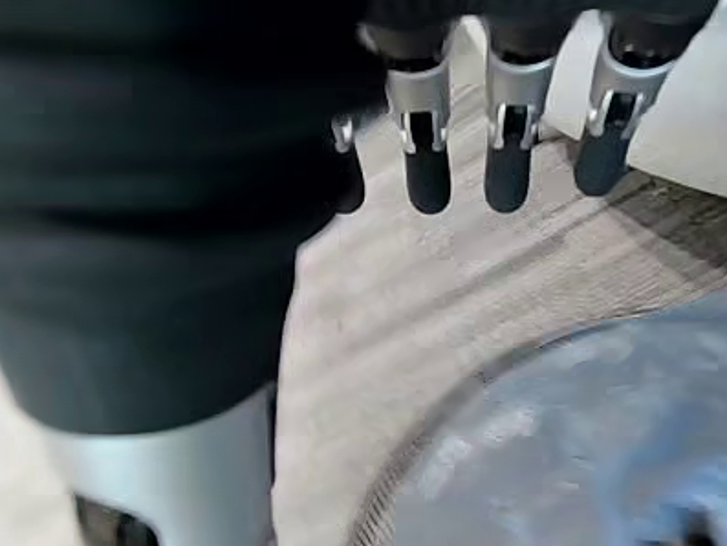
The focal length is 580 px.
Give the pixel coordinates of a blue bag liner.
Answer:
(570, 453)

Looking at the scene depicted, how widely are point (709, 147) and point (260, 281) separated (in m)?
0.390

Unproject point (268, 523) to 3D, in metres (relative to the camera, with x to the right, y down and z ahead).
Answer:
(-0.015, 0.039, 0.088)

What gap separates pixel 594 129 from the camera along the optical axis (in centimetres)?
15.0

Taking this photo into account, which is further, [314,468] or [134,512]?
[314,468]

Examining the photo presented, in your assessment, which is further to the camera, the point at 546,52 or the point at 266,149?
the point at 546,52

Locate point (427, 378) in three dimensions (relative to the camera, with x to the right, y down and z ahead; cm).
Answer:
(7.3, 12.0, 64.5)

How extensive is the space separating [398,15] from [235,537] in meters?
0.073

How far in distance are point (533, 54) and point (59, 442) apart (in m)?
0.116

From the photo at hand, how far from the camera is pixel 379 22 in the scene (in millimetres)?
77

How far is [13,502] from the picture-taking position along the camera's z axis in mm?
860

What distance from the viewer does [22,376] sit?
0.223 ft

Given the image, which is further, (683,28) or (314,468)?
(314,468)

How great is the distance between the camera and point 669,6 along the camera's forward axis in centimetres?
7.7

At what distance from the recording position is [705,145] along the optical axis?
0.369 metres

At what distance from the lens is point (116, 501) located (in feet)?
0.237

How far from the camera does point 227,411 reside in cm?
7.2

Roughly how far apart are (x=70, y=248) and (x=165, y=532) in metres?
0.041
